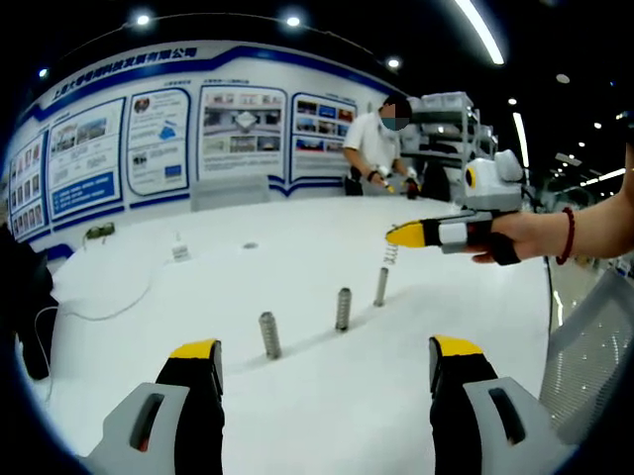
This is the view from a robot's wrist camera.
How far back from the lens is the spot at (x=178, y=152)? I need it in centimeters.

154.4 cm

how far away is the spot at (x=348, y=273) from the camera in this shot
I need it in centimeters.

38.1 cm

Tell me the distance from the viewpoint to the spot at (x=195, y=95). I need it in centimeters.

140.2 cm

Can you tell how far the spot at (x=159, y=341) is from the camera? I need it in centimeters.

18.2 cm

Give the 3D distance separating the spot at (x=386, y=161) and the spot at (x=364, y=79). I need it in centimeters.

197.1 cm

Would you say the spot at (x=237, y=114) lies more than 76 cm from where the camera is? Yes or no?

yes

